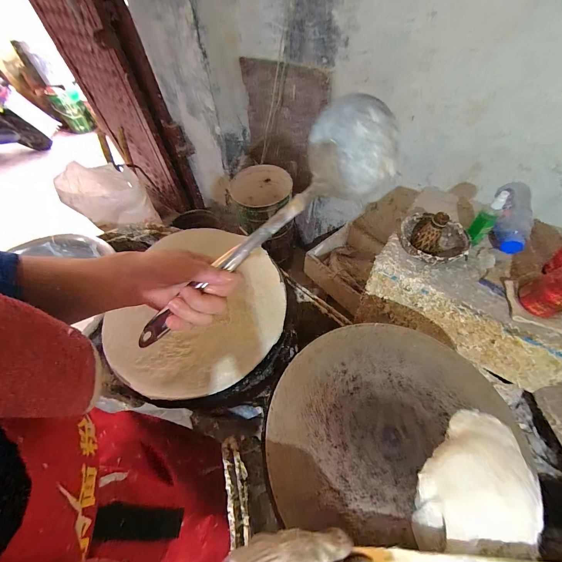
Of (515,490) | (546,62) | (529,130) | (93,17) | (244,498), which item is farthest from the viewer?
(93,17)

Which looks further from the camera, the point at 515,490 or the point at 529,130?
the point at 529,130

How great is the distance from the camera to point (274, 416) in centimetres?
45.1

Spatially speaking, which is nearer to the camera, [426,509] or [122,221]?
[426,509]

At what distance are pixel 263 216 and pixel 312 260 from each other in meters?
0.336

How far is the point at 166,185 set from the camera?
186.2 centimetres

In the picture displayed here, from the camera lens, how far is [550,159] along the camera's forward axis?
837 mm

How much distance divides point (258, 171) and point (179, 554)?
1.378 metres

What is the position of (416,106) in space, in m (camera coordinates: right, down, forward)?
(0.480, -0.615, 0.957)

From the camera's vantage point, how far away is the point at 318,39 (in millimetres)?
987

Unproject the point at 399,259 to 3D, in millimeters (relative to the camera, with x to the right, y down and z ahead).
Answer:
(278, -49, 635)

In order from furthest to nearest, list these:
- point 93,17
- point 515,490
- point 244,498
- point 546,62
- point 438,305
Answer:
point 93,17, point 546,62, point 438,305, point 244,498, point 515,490

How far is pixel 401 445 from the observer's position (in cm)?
40.6

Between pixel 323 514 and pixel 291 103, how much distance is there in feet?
4.842

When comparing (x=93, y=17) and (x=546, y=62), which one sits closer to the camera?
(x=546, y=62)

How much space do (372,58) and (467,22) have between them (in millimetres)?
285

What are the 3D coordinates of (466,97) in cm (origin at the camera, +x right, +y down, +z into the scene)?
(59.0, -58.4, 86.4)

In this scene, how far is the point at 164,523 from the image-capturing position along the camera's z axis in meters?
0.363

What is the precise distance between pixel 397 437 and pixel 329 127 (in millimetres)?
438

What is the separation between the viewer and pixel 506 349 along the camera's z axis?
1.900 ft

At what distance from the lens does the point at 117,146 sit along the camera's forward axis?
1.977m

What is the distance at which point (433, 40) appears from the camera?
2.705ft

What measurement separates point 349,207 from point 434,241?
0.917 meters
